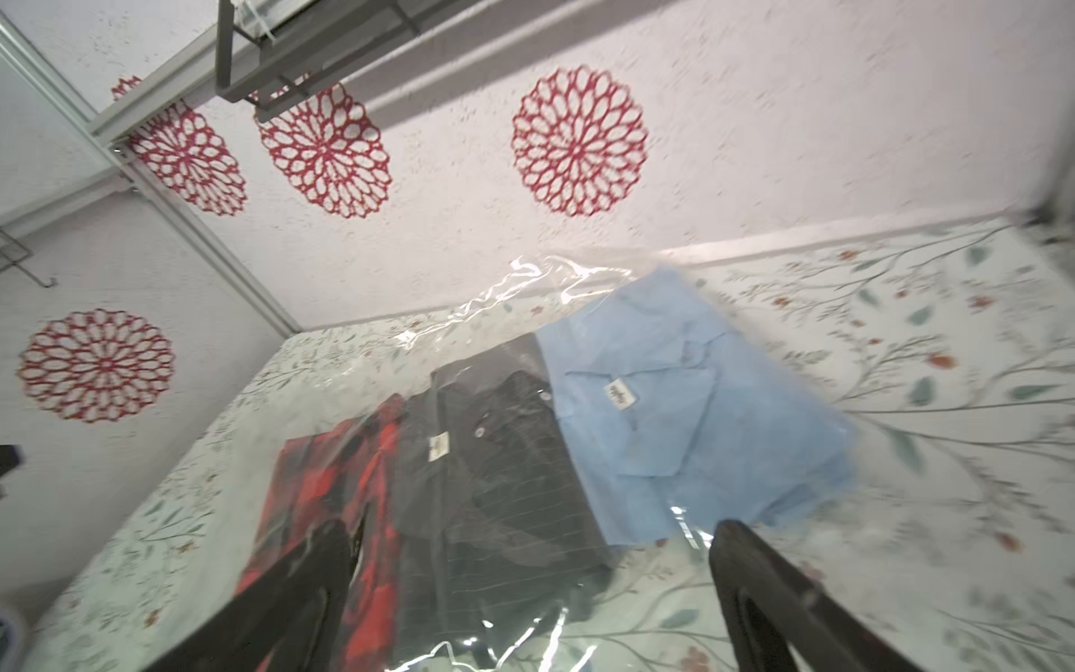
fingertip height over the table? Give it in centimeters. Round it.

23 centimetres

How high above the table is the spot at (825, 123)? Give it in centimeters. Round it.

11 centimetres

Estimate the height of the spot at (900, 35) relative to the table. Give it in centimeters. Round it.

17 centimetres

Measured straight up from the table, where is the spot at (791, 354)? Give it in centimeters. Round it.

0 centimetres

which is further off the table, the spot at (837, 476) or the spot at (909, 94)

The spot at (909, 94)

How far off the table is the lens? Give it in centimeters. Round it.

32 centimetres

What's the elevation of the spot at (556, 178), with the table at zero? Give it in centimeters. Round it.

14 centimetres

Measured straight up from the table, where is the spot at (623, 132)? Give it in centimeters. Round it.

17 centimetres

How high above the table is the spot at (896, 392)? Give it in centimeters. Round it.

0 centimetres

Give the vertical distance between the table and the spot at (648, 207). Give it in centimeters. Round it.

7 centimetres

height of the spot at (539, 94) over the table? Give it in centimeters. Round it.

23 centimetres

